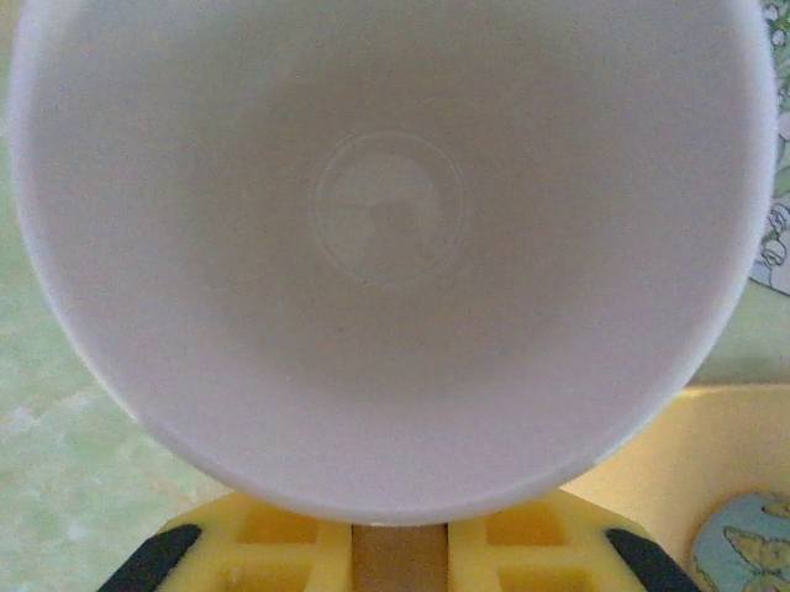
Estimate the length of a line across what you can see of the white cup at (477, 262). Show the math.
Real size: about 8.1 cm
Edge pixels: (35, 262), (749, 262)
Size in pixels = 749 - 35 = 714 px
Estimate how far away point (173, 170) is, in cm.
8.0
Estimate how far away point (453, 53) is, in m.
0.097
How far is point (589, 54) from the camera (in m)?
0.073
